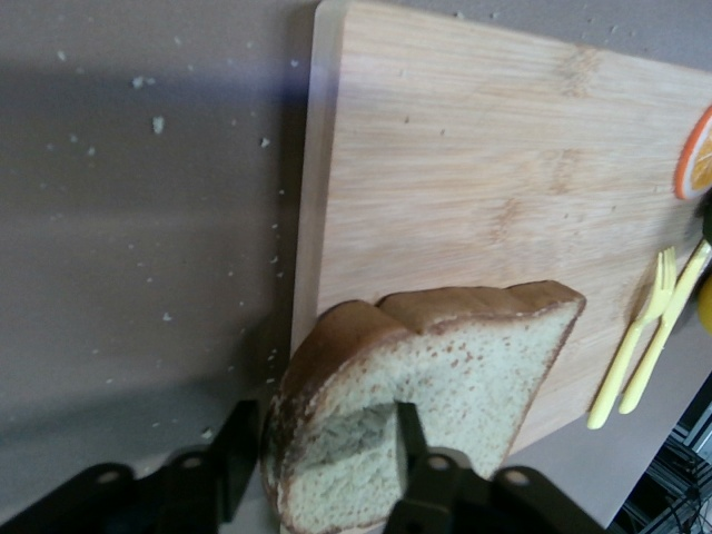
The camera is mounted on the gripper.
Q: In this photo, does the spot at (166, 22) lie less than 20 cm from the point the shot was taken from?
A: yes
Q: What distance is the spot at (348, 28) from the camera at (cm)? Digits only.
A: 10.9
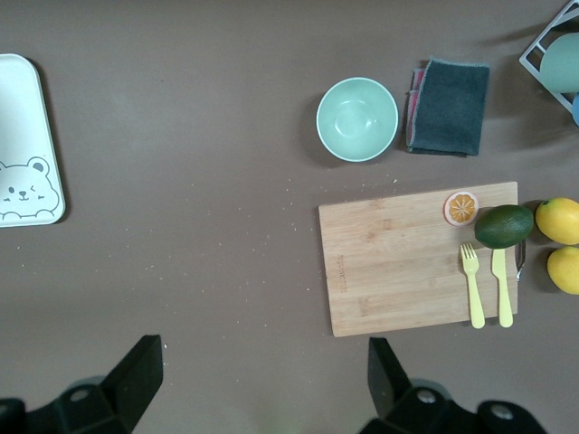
Q: In this photo, does the spot at (405, 64) lie less than 84 cm from the point the shot was taken from?
A: yes
Q: What distance is the spot at (362, 81) from the camera at (cm)? Digits only.
A: 50.6
